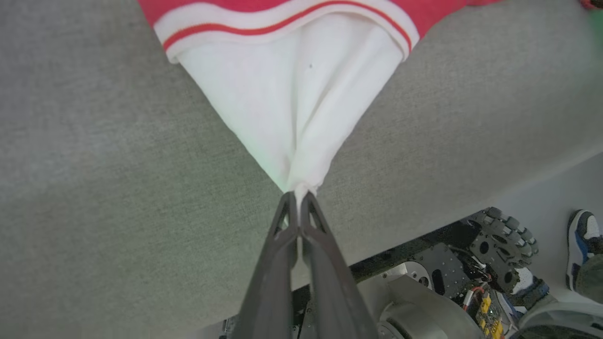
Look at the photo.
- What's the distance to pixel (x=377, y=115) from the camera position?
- around 0.169 meters
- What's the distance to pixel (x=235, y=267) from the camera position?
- around 0.163 meters
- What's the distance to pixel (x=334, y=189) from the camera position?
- around 0.171 meters
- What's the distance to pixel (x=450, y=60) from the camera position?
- around 0.178 meters
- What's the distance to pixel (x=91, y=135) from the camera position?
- around 0.131 meters
